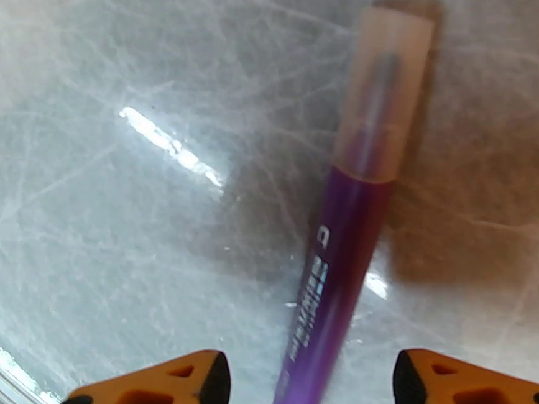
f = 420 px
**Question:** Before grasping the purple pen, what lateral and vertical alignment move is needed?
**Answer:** Right: 0.8 centimetres; up: 2.5 centimetres

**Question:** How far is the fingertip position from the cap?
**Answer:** ~6.4 centimetres

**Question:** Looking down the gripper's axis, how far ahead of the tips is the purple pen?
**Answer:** ~1.9 centimetres

